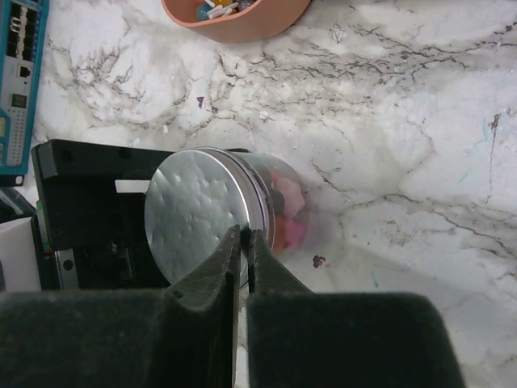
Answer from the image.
[request] Ignoring left-right and up-down, how far ahead of the fingers along the tool axis is the oval tan bowl at x=270, y=16?
[reply] 11.6 cm
[request] Which side of the fingers is the oval tan bowl at x=270, y=16 on, and how far over?
[reply] Right: 1.2 cm
[request] how far left-right is the silver metal screw lid at x=202, y=194 relative to the hand
[reply] Left: 2.4 cm
[request] What's the along-axis gap between the gripper tips and the silver metal screw lid at x=202, y=194?
[reply] 2.6 cm
